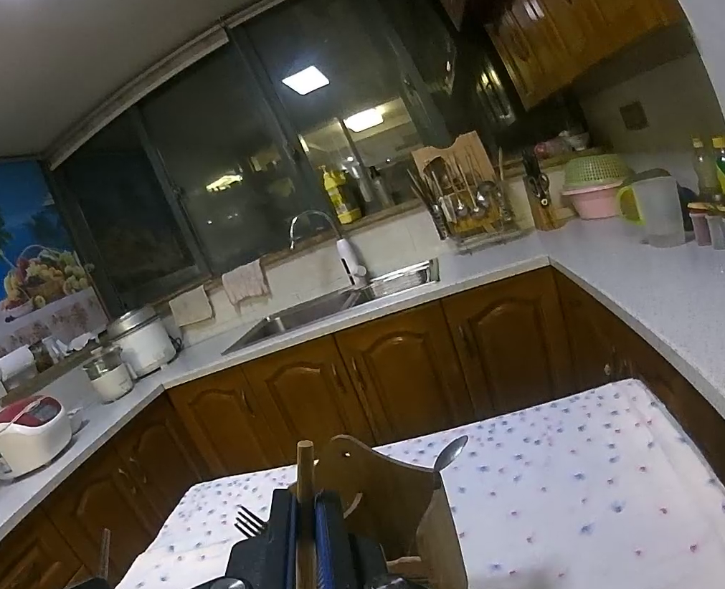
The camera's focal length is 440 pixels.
What's the z-distance of the spot at pixel x=272, y=138 from the camera? Give it in m.
Answer:
1.93 metres
How far is the spot at pixel x=510, y=539 from me, looking through this camera? Give it in m.
Answer:
0.37 metres
Need depth of the spot at pixel x=149, y=180 from the camera. Give it in m.
Answer:
2.06 metres
